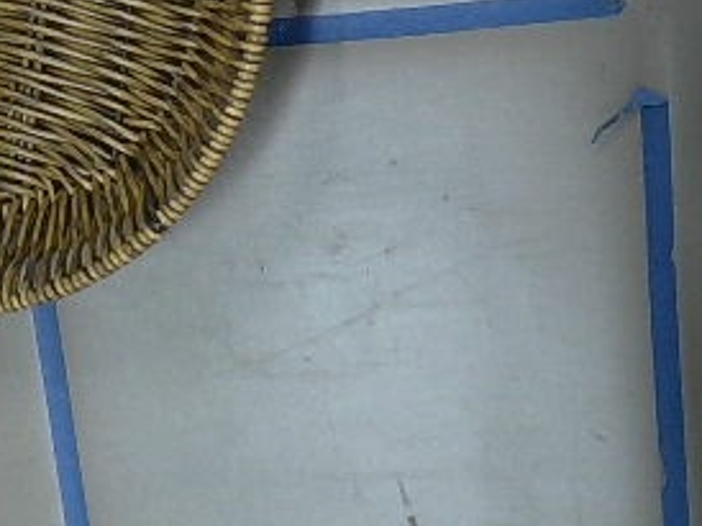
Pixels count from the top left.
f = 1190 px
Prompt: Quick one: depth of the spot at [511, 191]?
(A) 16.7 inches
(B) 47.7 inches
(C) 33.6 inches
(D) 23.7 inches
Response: (A) 16.7 inches

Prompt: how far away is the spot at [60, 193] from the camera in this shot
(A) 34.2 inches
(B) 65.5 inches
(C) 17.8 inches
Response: (C) 17.8 inches

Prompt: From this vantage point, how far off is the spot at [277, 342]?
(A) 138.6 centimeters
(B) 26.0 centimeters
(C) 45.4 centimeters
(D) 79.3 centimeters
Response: (C) 45.4 centimeters

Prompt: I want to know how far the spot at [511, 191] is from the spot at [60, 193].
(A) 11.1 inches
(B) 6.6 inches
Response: (B) 6.6 inches

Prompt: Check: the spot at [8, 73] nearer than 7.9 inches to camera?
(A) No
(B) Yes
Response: (A) No

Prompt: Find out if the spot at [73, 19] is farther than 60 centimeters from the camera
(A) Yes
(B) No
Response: (B) No

